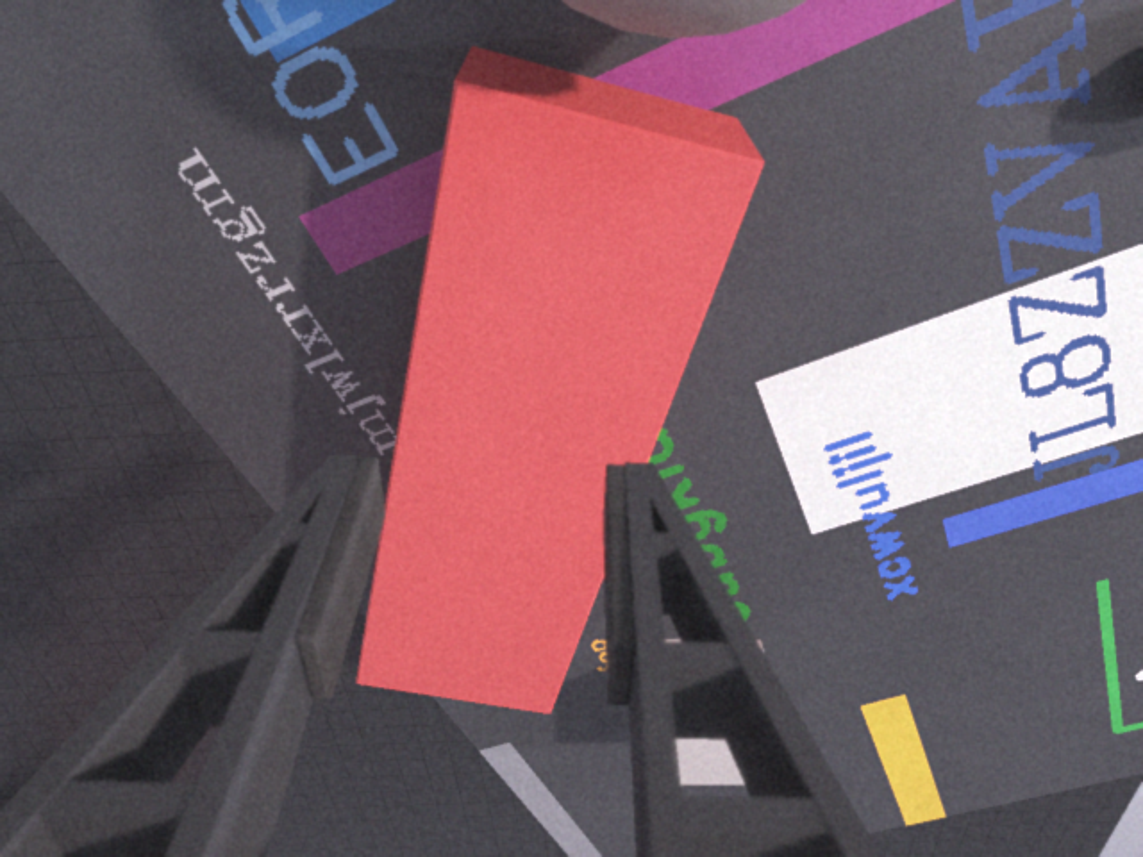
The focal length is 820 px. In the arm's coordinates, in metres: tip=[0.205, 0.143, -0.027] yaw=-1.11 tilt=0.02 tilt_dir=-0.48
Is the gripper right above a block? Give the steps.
Block: at (540, 365)
Where the gripper would land: (517, 292)
Offset right in the picture ~ 0.005 m
Offset up in the picture ~ -0.016 m
Picture right, in the arm's axes = (cos(yaw), sin(yaw)) = (cos(-1.11), sin(-1.11)) = (0.445, -0.896)
Picture up, in the arm's axes = (-sin(yaw), cos(yaw)) = (0.896, 0.445)
Move = offset right * picture right + offset up * picture up = 0.005 * (0.445, -0.896) + (-0.016) * (0.896, 0.445) = (-0.012, -0.012) m
Goal = tip + move = (0.205, 0.143) + (-0.012, -0.012) = (0.193, 0.131) m
Distance to move = sqrt((-0.012)**2 + (-0.012)**2) = 0.017 m
Lined up (within 0.02 m)? 0.017 < 0.02, so yes
